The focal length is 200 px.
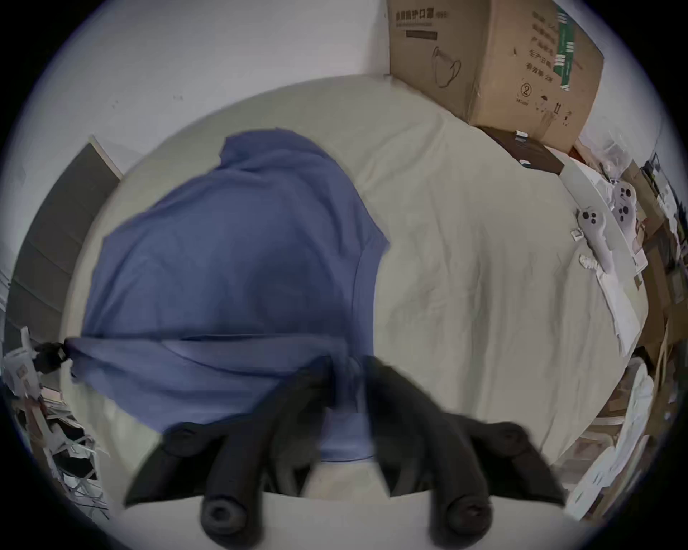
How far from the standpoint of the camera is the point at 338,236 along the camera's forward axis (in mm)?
200

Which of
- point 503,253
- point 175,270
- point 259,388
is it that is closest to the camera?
point 259,388

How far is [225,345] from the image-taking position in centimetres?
16.3

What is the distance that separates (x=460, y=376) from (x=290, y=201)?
9.73 inches

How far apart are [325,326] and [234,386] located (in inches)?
4.02

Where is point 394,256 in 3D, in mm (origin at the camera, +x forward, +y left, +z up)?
(188, -48, 18)

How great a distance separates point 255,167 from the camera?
248mm

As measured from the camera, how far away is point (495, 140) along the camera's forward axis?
0.947 ft

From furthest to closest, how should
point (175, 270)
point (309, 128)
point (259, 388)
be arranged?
point (309, 128) > point (175, 270) > point (259, 388)

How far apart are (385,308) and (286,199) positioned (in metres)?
0.17

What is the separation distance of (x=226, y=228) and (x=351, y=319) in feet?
0.60

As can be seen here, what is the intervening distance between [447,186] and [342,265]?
0.17 meters

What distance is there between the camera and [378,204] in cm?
21.7

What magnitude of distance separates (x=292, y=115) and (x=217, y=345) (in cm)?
48.3

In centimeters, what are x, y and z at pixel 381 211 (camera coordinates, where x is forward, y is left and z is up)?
(21.3, -4.1, 7.0)

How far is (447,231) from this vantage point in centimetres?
19.6

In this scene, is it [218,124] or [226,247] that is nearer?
[226,247]

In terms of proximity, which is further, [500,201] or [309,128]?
[309,128]

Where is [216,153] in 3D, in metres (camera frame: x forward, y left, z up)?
(0.334, 0.276, 0.266)

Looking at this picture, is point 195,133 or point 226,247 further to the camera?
point 195,133

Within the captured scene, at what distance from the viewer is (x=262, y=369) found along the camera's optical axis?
15.3cm

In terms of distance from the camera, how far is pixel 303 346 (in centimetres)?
15.9

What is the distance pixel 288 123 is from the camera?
0.35m
